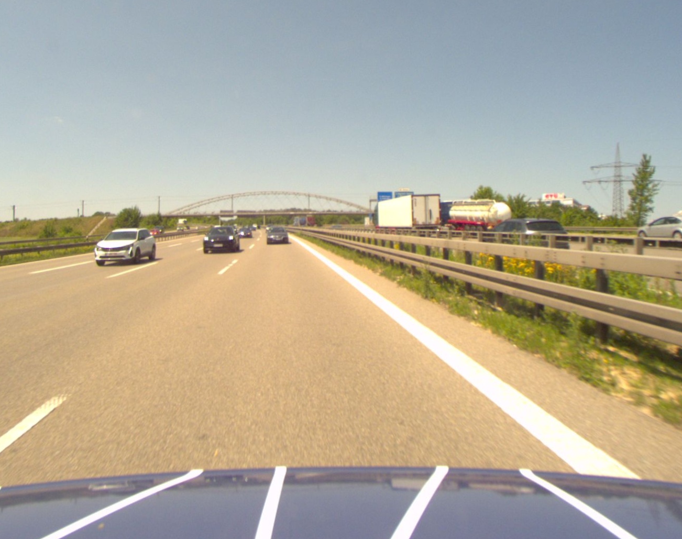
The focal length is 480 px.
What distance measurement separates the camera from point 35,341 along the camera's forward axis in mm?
6915

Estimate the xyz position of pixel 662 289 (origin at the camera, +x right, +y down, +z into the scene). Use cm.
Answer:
(286, 16, 477)

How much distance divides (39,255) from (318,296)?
23.3 meters

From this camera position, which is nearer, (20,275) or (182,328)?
(182,328)

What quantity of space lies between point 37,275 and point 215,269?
697cm

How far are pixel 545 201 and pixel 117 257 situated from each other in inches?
2459

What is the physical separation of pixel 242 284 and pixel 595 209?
53.8m

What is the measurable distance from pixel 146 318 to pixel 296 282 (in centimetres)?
537

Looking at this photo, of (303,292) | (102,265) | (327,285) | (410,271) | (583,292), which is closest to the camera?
(583,292)

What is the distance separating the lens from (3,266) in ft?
70.7

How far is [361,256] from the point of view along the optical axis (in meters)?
21.5

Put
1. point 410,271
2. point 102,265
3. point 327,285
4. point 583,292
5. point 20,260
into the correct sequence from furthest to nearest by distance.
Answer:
point 20,260, point 102,265, point 410,271, point 327,285, point 583,292

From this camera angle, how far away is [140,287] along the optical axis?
42.8 ft

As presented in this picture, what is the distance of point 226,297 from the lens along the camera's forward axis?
1106cm

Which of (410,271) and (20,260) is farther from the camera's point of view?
(20,260)

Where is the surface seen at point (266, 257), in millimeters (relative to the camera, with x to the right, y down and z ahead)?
(-3857, -600, 23545)

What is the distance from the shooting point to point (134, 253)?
2005 centimetres

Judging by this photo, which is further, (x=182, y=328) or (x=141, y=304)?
(x=141, y=304)

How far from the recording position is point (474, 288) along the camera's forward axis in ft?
27.9

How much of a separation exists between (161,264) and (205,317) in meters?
13.7

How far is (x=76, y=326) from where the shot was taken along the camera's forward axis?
26.2 ft

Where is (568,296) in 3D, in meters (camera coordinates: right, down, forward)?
(4.23, 0.47, 9.82)

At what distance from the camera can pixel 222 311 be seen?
939 cm
